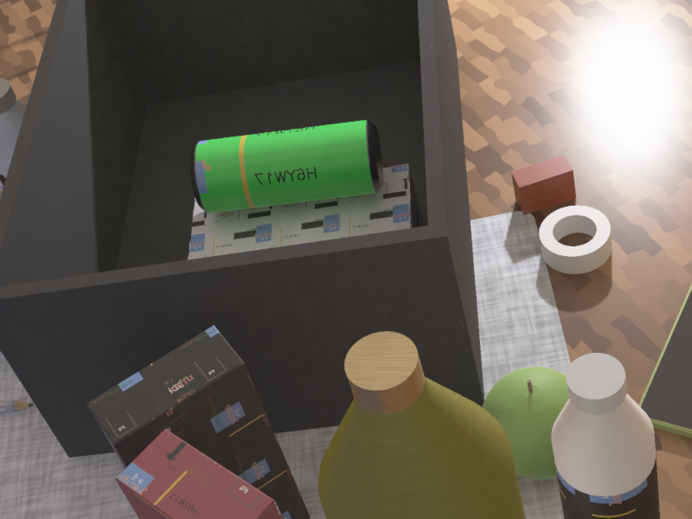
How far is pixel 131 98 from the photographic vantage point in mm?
1139

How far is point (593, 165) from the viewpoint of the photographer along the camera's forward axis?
39.64 inches

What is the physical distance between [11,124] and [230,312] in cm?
30.0

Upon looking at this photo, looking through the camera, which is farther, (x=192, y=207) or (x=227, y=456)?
(x=192, y=207)

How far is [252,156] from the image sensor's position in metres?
0.907

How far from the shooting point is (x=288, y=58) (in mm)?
1140

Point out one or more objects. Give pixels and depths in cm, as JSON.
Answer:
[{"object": "can", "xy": [287, 167], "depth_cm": 90.2}]

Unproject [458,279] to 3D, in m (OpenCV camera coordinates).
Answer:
(0.069, 0.013, 0.785)

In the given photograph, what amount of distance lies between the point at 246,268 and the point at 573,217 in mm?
293

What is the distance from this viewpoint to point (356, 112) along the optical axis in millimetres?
1108

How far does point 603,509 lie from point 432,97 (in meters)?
0.294

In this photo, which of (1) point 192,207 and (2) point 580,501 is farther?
(1) point 192,207

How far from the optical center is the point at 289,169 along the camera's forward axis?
0.903 m

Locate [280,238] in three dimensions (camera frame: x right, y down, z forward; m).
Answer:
(-0.047, -0.015, 0.924)

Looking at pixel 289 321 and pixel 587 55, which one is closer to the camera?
pixel 289 321

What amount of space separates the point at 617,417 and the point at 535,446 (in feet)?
0.416

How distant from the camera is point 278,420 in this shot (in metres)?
0.881

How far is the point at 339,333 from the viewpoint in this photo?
0.813 m
